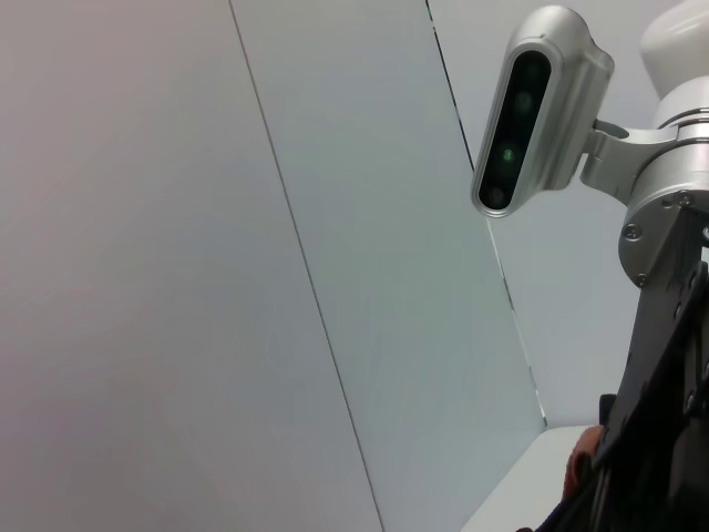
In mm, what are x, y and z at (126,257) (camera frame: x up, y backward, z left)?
(8, -475, 154)

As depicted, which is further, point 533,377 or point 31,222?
point 533,377

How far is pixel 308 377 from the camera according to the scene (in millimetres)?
606

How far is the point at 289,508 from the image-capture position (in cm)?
56.3

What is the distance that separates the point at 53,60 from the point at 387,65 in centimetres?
43.2

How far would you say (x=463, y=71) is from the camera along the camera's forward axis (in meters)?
0.89

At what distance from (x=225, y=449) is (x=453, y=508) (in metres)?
0.35

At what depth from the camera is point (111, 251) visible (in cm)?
46.6

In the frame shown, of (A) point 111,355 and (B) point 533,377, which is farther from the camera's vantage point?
(B) point 533,377

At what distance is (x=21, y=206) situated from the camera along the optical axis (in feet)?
1.38

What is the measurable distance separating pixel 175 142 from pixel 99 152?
70mm

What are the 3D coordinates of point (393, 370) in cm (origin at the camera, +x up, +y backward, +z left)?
(-10.8, -71.6, -5.0)

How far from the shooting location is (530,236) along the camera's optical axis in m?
0.92

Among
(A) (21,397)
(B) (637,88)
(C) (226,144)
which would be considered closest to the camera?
(A) (21,397)

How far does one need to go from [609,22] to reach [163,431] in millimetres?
676

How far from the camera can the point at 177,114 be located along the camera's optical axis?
1.744ft

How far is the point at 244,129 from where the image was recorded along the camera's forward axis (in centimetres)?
58.9

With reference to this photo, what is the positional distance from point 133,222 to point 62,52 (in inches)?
4.78

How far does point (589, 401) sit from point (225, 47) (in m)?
0.66

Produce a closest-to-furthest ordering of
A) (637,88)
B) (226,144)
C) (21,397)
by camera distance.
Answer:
1. (21,397)
2. (226,144)
3. (637,88)

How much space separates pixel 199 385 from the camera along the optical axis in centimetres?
50.9

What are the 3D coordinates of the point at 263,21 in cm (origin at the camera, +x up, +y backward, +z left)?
(23.0, -63.1, 7.8)

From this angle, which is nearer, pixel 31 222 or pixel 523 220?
pixel 31 222
